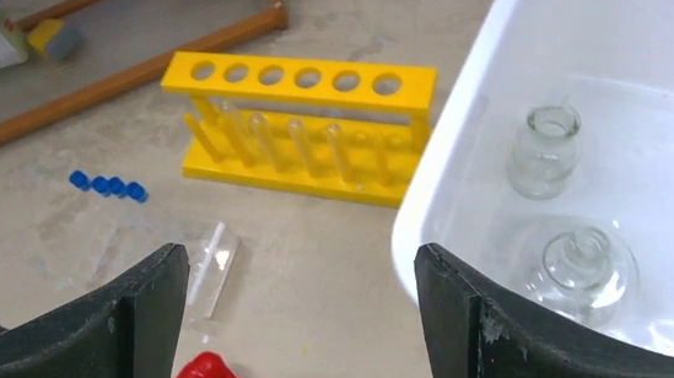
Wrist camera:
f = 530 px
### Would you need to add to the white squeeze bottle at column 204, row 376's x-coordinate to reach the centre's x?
yes

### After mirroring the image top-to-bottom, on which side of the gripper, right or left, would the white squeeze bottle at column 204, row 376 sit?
left

